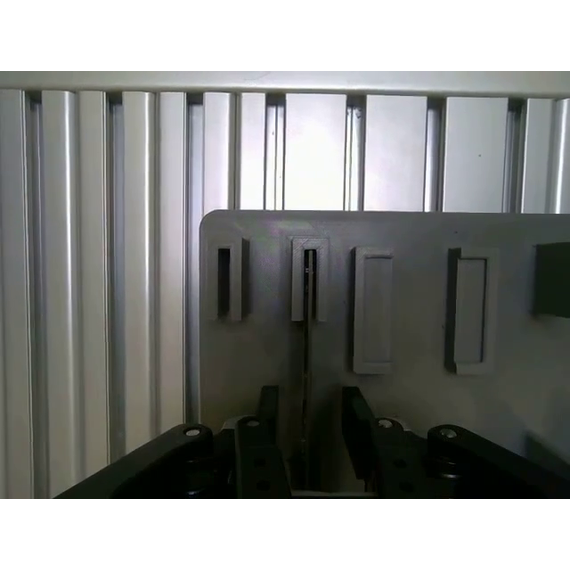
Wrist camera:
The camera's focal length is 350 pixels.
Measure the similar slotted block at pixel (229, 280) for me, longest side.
3 centimetres
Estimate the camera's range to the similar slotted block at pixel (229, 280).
15 centimetres
